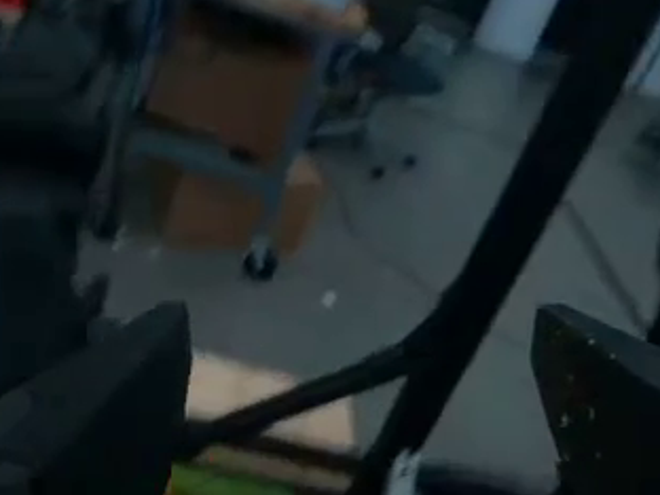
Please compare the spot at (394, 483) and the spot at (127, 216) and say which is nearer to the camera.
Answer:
The spot at (394, 483) is the nearer one.
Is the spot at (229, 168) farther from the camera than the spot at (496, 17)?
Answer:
Nope.
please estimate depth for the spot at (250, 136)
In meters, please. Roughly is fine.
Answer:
I'd say 2.4 meters.
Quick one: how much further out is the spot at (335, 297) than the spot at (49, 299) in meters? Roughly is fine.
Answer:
My estimate is 2.3 meters.
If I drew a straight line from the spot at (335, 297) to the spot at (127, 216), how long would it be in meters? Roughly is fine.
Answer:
The distance is about 0.8 meters.
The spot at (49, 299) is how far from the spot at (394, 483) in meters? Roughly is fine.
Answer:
~0.5 meters
